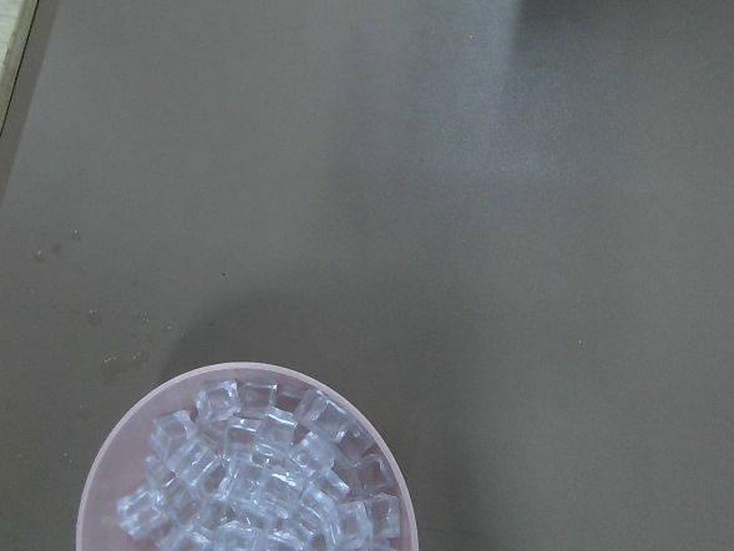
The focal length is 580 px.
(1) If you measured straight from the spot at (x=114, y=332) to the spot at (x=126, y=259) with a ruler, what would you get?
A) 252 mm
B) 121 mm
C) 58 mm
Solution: C
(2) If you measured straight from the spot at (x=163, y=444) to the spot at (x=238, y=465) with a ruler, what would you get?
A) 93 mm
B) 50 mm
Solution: B
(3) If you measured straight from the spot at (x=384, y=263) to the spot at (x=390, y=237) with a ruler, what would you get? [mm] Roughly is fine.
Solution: 20 mm.
